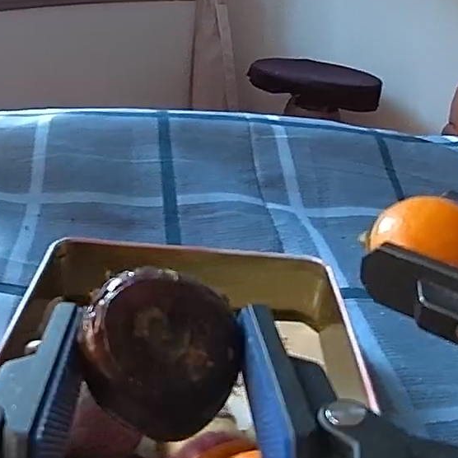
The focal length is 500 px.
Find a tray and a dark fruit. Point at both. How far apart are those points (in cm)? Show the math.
Tray: pixel (329, 291), depth ≈ 24.6 cm
Dark fruit: pixel (160, 362), depth ≈ 10.2 cm
Gap in the image plane ≈ 8.8 cm
Depth gap = 24.6 − 10.2 = 14.4 cm
Distance = √(gap in the image plane² + depth gap²) = √(8.8² + 14.4²) = 16.9 cm
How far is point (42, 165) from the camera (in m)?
0.40
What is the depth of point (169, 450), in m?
0.17
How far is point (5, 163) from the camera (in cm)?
39.8
